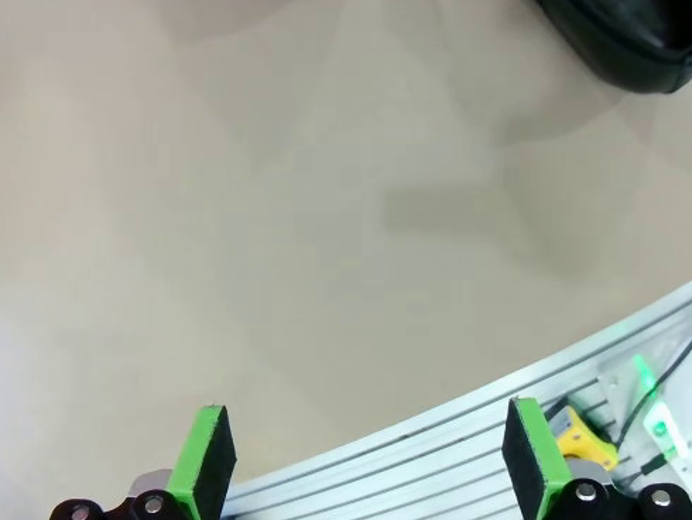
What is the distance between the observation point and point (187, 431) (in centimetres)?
42.9

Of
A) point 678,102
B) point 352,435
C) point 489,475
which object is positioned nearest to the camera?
point 678,102

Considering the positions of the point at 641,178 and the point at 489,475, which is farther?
the point at 489,475

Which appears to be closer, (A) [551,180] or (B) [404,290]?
(A) [551,180]

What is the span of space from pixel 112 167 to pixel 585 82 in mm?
341

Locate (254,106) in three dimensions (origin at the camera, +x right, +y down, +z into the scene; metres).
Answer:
(-0.061, -0.102, 0.329)

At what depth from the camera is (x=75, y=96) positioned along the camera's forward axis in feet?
1.17

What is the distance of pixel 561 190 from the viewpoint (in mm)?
302

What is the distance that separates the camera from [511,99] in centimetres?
29.3

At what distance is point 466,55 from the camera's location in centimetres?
29.1

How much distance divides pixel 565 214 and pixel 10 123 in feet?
1.49

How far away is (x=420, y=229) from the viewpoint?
330mm

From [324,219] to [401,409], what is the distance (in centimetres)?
15.3

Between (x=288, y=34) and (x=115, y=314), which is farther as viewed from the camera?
(x=115, y=314)

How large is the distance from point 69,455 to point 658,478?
0.65 meters

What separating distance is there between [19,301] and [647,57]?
1.761 ft

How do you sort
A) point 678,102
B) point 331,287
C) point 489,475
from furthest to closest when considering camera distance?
point 489,475 → point 331,287 → point 678,102

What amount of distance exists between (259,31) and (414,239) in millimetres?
172

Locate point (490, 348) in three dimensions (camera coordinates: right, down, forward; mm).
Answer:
(101, 61, 344)

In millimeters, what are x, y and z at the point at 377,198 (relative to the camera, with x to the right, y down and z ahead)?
(20, -40, 330)

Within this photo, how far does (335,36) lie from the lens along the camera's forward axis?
0.997 ft

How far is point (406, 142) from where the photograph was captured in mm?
315

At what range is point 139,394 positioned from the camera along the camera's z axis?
0.43 m
